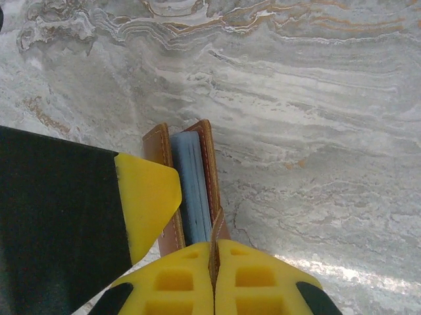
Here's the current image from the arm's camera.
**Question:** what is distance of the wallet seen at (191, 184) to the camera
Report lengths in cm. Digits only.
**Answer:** 12.1

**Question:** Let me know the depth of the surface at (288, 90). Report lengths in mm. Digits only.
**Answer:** 148

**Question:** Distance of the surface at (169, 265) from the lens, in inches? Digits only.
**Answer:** 2.9

